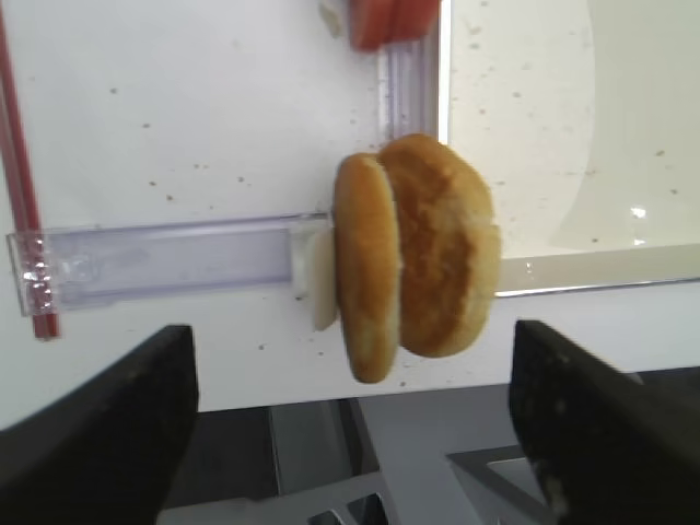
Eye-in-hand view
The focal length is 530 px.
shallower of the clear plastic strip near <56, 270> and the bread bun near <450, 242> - the bread bun
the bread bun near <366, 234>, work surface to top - 0.091 m
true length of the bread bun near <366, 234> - 0.079 m
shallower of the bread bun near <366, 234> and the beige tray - the bread bun
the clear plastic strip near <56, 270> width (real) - 0.033 m
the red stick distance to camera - 0.232 m
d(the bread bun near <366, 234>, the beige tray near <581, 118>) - 0.142 m
